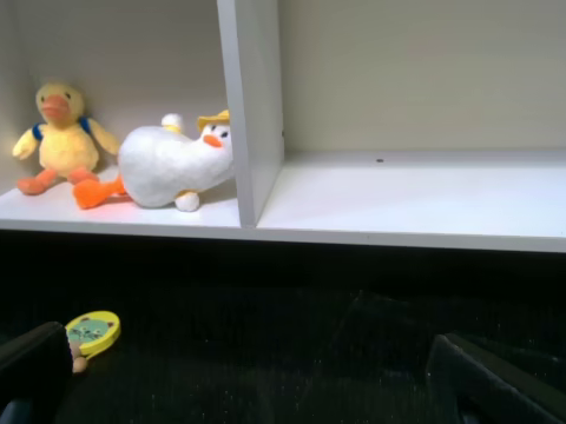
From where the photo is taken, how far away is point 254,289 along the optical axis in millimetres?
385

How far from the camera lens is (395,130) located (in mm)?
458

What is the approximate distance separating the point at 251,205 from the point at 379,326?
150mm

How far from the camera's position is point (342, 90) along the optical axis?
44.5 cm

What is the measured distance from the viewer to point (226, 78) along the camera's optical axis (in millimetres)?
269

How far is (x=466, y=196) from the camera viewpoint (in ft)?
1.14

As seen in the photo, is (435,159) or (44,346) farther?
(435,159)

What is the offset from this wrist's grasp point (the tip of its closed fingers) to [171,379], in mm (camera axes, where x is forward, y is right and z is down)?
(191, -79, 98)

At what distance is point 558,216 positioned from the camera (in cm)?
30.7

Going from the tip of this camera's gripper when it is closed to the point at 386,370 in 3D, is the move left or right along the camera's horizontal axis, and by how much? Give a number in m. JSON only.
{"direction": "right", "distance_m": 0.084}

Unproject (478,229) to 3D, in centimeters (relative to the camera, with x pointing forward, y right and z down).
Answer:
(29.5, 14.3, 1.3)

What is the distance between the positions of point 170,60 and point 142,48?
0.117 ft

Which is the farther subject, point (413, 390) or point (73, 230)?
point (73, 230)

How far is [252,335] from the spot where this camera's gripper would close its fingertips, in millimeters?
243

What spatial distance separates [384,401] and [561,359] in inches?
5.46

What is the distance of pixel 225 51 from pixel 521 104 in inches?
13.39

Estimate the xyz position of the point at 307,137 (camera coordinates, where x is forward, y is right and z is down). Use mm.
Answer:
(473, 28, -91)

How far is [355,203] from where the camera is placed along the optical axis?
13.71 inches

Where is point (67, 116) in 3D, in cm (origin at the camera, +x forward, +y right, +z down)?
(41.8, -24.3, -10.8)

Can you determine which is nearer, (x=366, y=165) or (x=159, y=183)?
(x=159, y=183)

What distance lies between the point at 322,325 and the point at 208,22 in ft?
1.10

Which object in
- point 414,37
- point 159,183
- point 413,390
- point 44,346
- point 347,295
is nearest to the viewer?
point 44,346

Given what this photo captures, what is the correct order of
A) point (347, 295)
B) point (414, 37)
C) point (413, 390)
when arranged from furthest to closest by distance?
point (414, 37) → point (347, 295) → point (413, 390)

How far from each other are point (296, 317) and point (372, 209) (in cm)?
11.7

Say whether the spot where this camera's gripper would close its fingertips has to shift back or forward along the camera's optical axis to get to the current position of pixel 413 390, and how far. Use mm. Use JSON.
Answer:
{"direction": "forward", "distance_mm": 178}

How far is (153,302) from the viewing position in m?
0.37

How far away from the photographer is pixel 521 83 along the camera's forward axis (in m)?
0.42
